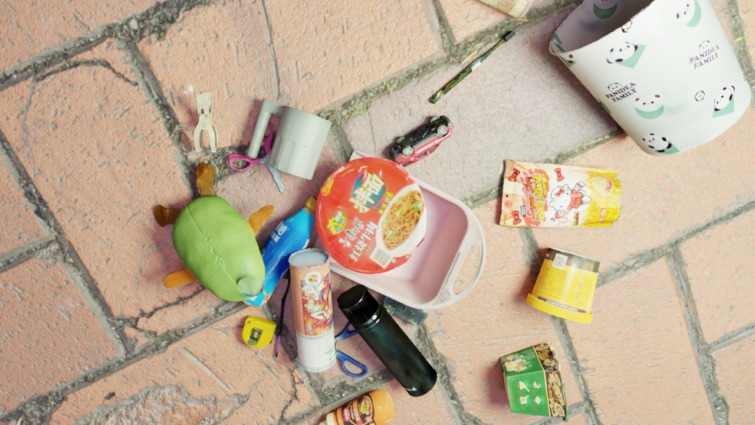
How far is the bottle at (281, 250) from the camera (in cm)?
95.4
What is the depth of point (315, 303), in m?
0.912
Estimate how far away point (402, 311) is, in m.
1.000
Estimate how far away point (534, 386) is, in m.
0.991
